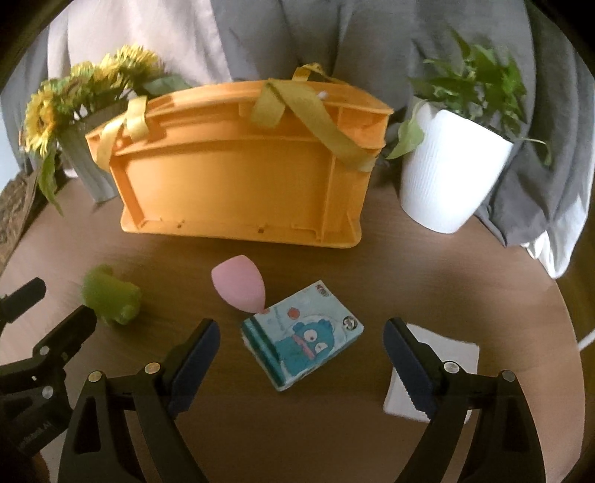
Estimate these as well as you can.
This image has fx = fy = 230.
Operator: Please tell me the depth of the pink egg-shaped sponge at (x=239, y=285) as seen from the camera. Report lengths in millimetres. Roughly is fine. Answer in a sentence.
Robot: That's 169mm.
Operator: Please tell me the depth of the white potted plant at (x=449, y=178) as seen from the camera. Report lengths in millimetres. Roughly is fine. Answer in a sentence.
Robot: That's 201mm.
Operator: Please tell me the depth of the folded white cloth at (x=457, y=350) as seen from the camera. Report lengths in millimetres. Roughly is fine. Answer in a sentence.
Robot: That's 151mm.
